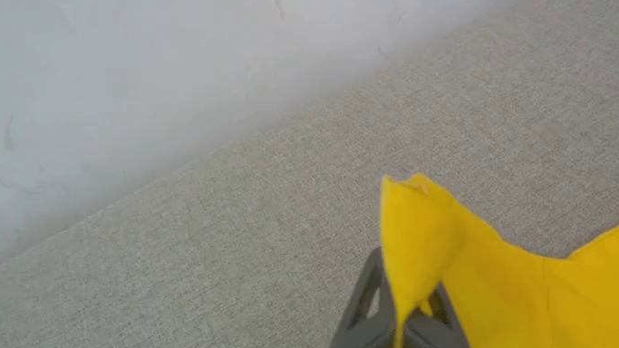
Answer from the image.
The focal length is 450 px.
The depth of the white wall at column 63, row 15 is 13.2 in.
Compared with the point at column 580, row 316, the point at column 331, row 179 is farther from the lens by 3.7 in.
Of the point at column 302, row 325 and the point at column 182, row 198, nearest the camera position is the point at column 302, row 325.
